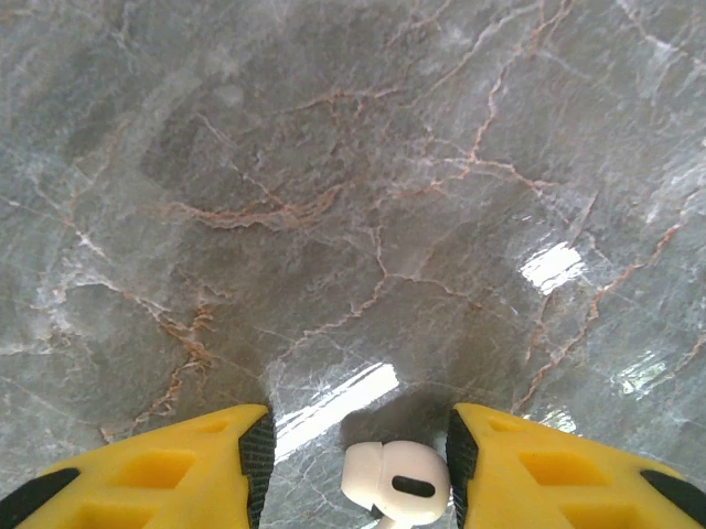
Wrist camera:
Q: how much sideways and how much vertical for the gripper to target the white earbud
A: 0.8 cm to the right; 0.2 cm down
